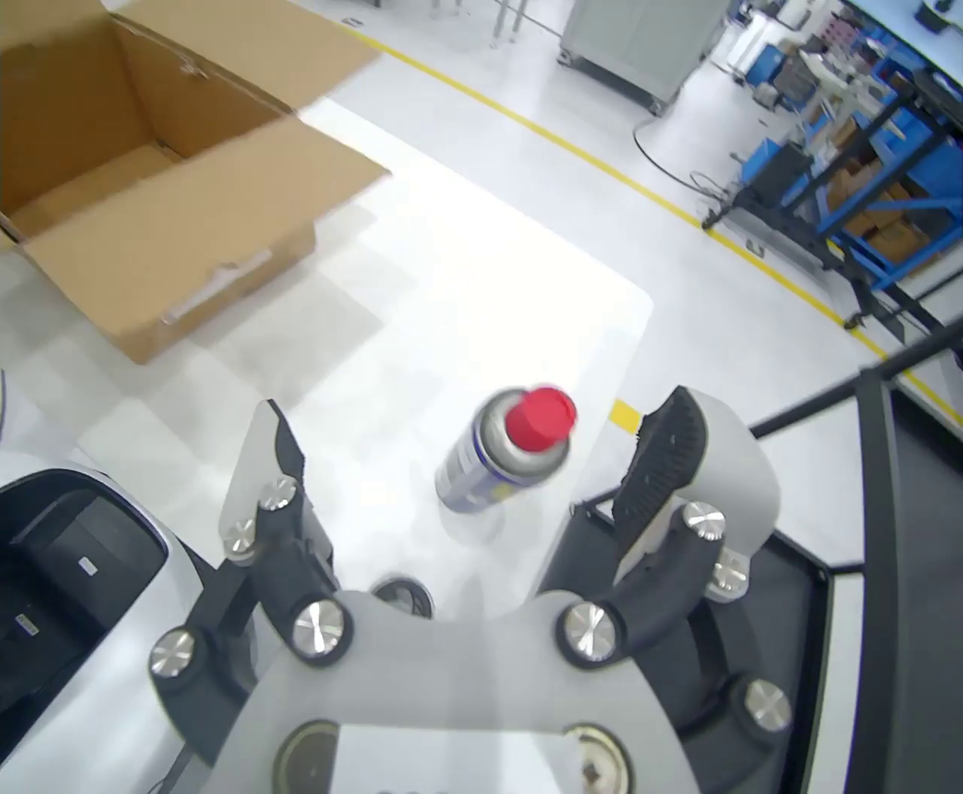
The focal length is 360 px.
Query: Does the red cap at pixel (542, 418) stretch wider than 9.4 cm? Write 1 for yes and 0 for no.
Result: 0
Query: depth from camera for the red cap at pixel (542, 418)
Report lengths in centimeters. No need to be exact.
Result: 20 cm.
